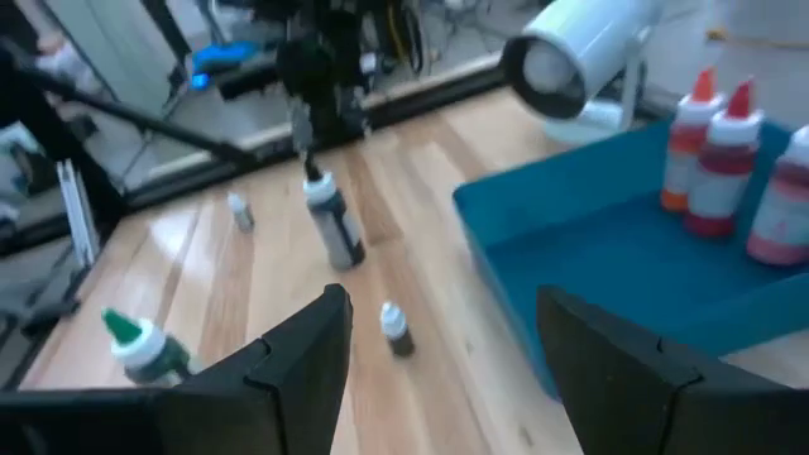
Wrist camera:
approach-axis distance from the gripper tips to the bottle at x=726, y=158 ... 188 mm.
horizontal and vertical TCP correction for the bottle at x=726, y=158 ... 215 mm to the right / 3 mm up.
